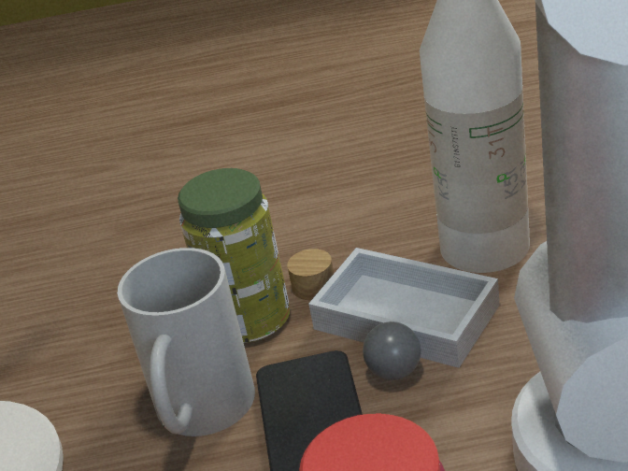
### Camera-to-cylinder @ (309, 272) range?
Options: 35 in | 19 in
35 in

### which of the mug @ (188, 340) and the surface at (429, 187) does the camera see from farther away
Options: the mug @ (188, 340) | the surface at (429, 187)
the surface at (429, 187)

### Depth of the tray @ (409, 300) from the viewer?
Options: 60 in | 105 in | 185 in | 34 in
34 in

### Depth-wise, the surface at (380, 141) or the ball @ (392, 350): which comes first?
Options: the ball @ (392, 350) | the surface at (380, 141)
the ball @ (392, 350)

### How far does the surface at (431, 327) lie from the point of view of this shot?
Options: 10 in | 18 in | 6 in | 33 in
33 in

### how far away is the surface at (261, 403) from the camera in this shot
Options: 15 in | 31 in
31 in

